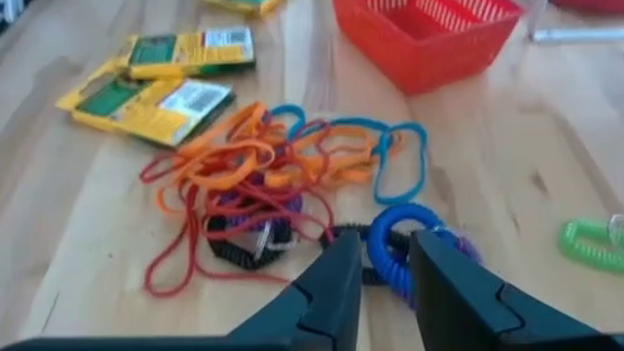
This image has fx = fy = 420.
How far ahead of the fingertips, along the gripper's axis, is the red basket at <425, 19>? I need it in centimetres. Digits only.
35.2

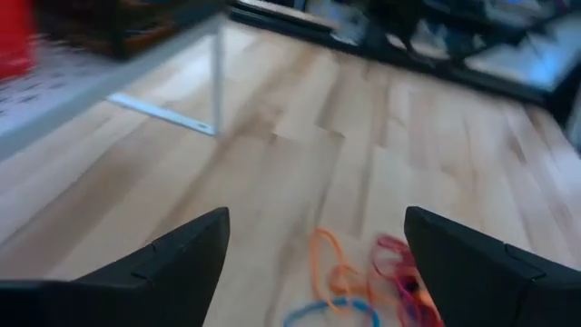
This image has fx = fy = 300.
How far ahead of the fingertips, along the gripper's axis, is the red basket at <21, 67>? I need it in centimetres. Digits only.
6.5

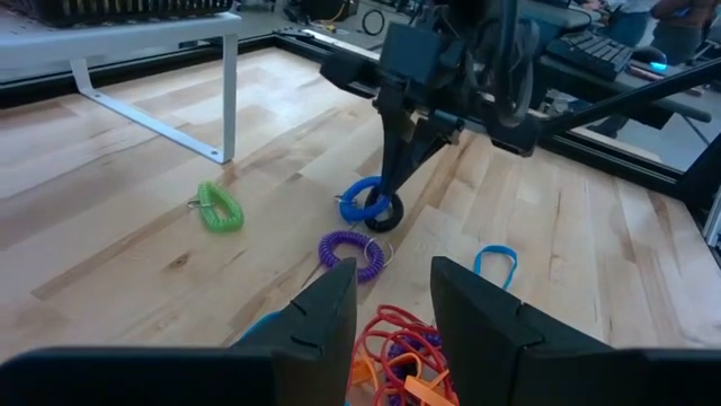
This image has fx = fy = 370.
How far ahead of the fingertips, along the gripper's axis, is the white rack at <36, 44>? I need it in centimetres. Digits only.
10.3

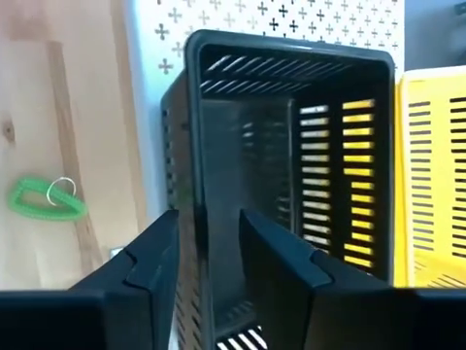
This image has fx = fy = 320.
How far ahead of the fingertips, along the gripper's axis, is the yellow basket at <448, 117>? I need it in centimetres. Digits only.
12.1

